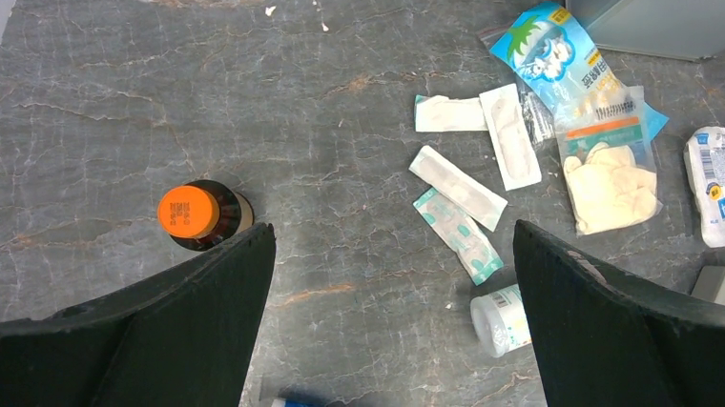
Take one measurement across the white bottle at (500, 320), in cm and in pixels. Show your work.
Physical span ≈ 4.1 cm
Edges: (492, 294), (511, 350)
Span in the image = √((511 − 492)² + (350 − 294)²) = 59 px
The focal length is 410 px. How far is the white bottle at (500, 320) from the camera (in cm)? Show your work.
Depth = focal length × physical span / span in the image = 410 × 4.1 / 59 = 28.5 cm
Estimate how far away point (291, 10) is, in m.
0.350
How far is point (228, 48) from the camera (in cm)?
33.6
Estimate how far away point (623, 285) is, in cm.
8.7
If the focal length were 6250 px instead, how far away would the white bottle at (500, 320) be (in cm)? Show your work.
Depth = focal length × physical span / span in the image = 6250 × 4.1 / 59 = 434.3 cm
